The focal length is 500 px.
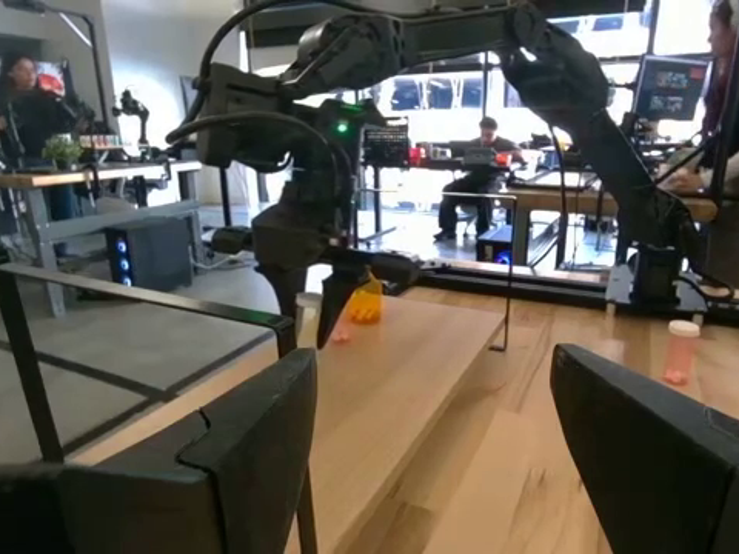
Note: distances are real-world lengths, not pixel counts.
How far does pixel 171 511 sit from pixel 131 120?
4.088 m

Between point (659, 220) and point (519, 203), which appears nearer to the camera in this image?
point (659, 220)

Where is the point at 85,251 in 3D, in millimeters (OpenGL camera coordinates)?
(-1986, 177, -3547)

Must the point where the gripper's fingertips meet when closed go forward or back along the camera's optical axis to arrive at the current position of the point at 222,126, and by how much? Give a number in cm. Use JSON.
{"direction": "forward", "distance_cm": 25.8}

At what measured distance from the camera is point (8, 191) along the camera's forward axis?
2.965m

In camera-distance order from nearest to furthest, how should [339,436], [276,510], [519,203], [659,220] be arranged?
[276,510] < [339,436] < [659,220] < [519,203]

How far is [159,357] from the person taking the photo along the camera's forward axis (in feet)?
8.207

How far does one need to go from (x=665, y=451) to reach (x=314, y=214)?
344 mm

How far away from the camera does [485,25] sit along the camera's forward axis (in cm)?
45.4

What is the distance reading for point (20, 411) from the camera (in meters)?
2.016

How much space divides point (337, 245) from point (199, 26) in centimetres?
442.4

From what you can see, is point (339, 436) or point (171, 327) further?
point (171, 327)

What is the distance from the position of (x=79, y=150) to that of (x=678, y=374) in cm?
310.8

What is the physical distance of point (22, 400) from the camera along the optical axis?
209.4cm

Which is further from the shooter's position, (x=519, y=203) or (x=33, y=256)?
(x=33, y=256)

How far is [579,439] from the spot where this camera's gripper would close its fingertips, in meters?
0.032

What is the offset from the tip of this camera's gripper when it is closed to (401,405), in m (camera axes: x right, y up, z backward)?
(0.011, -0.080, -0.280)

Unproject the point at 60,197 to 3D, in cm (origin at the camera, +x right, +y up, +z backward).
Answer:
(-181.9, 46.8, -299.4)

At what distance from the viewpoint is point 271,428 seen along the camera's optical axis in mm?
77

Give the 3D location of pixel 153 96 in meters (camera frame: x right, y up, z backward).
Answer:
(-1.667, 1.398, -3.907)

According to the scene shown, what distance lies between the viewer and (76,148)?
2.788 m

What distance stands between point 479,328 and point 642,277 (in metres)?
0.293

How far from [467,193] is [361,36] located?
10.130ft

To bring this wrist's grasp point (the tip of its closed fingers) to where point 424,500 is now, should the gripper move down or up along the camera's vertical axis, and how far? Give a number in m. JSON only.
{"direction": "down", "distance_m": 0.139}

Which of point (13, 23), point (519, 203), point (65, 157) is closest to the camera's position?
point (519, 203)

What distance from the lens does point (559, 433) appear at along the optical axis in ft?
1.386

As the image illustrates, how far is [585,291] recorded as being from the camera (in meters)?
0.732
